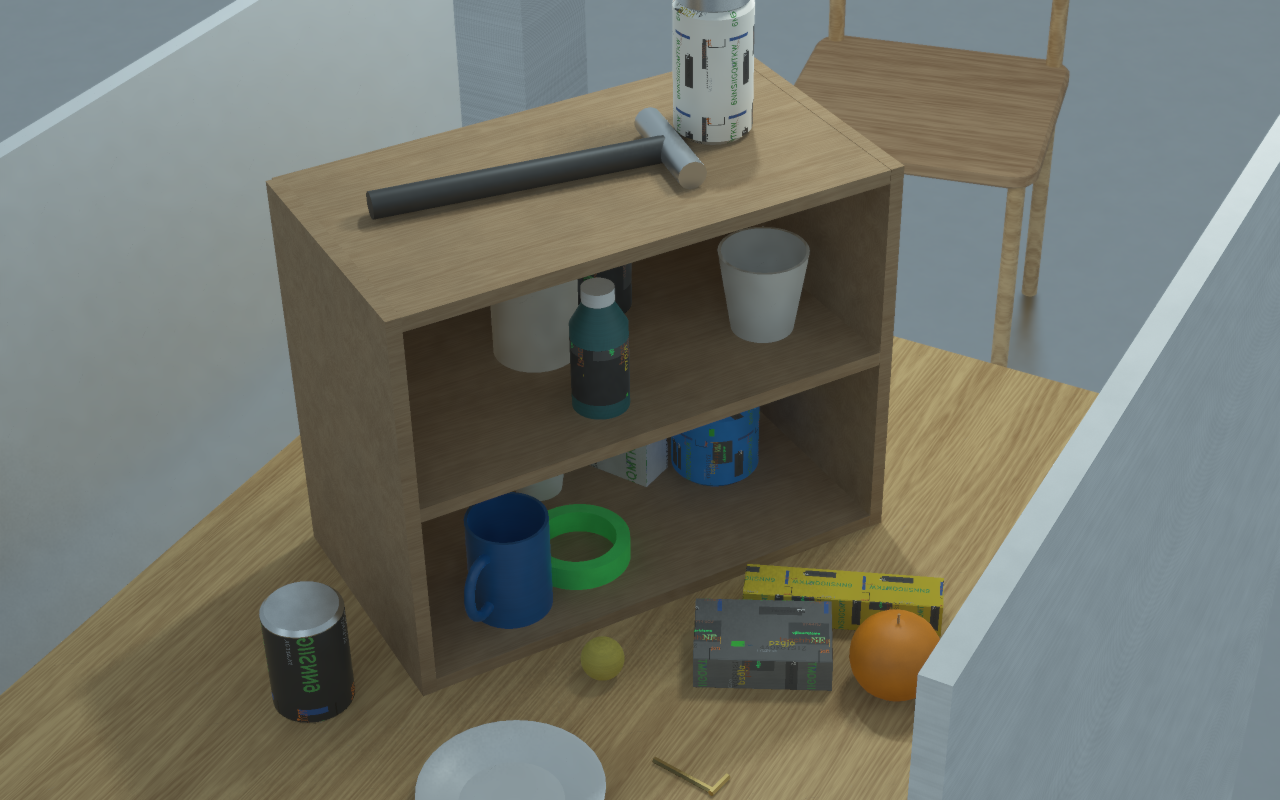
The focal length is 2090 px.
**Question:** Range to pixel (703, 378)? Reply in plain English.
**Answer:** 6.3 feet or so.

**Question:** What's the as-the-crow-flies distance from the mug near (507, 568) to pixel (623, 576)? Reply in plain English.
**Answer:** ~0.5 feet

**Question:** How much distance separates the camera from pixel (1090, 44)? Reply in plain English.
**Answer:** About 15.3 feet from the camera.

